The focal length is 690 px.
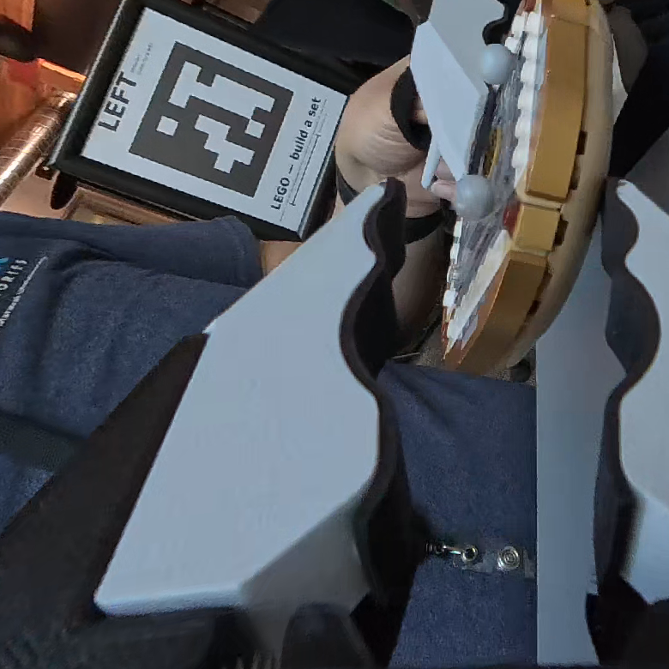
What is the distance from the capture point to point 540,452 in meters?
0.307

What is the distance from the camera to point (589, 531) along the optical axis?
0.251 metres

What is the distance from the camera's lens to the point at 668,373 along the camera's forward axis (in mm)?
79

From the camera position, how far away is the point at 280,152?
925 mm

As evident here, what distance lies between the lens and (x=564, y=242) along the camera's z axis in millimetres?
130

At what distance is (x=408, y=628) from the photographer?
0.935 ft
